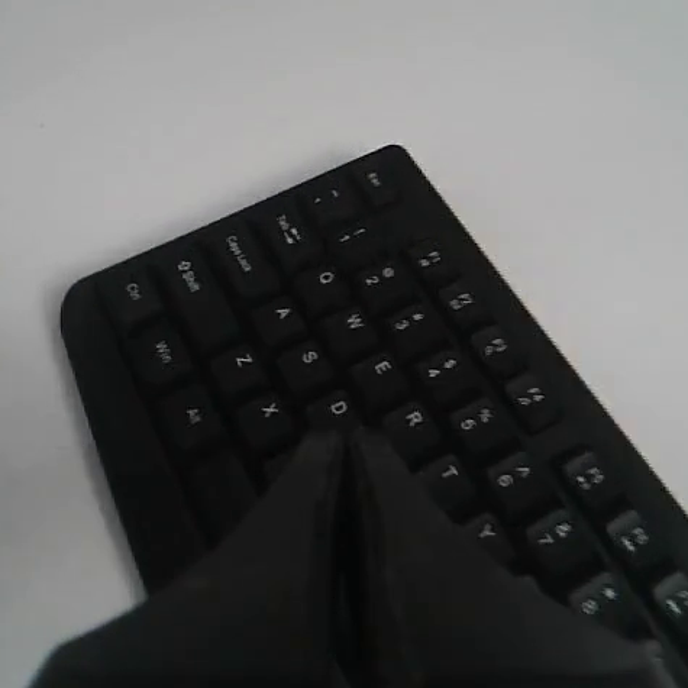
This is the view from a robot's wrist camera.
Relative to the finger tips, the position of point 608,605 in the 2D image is lower.
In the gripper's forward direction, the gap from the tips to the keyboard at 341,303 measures 125 millimetres.
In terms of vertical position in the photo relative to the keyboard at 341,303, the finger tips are further down.
